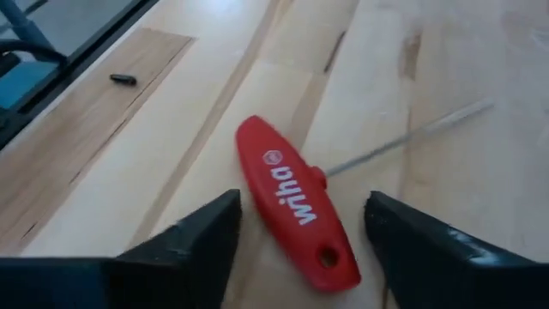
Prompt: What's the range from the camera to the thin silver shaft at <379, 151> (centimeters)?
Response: 10.7cm from the camera.

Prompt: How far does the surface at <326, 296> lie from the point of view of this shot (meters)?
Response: Roughly 0.084m.

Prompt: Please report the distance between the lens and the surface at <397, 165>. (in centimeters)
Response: Its depth is about 10.4cm.

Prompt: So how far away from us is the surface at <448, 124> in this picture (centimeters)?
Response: Looks like 11.1cm.

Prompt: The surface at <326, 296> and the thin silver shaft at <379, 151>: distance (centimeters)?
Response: Best guess: 5.6cm.

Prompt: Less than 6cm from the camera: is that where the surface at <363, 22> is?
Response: no

